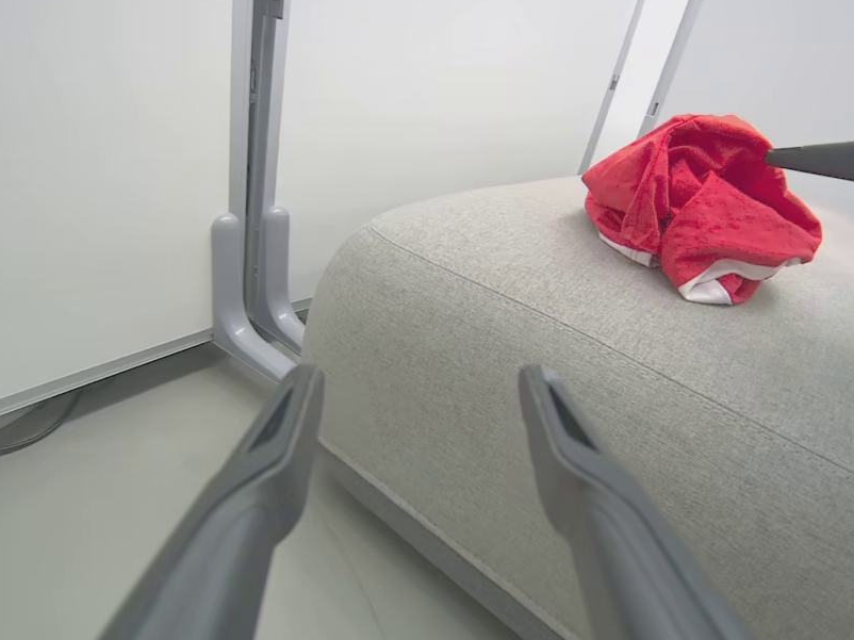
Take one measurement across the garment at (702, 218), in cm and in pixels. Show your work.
Physical span ≈ 14.1 cm
Endpoints: (649, 132), (751, 296)
Span in the image = √((751 - 649)² + (296 - 132)²) = 193 px
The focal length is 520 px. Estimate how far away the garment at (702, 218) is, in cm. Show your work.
Depth = focal length · physical span / span in the image = 520 · 14.1 / 193 = 38.0 cm
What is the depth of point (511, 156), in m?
1.159
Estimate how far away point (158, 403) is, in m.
0.695
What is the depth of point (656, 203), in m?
0.383
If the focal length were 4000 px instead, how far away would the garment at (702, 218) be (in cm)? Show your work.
Depth = focal length · physical span / span in the image = 4000 · 14.1 / 193 = 292.2 cm
